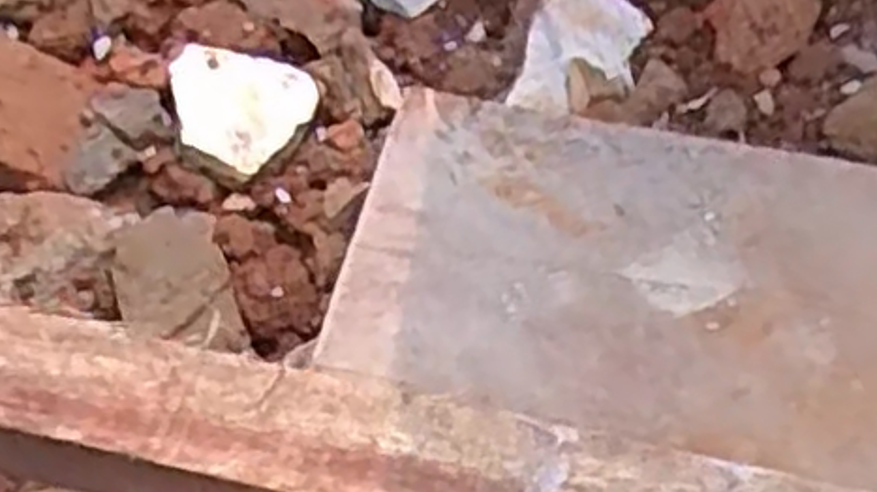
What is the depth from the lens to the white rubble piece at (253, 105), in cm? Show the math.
Edge pixels: (172, 100), (321, 100)
Actual size across the view ~ 8.9 cm
Apparent size = 321 - 172 = 149 px
Focal length ~ 1260 px
Distance = focal length * actual size / apparent size = 1260 * 8.9 / 149 = 75.3 cm
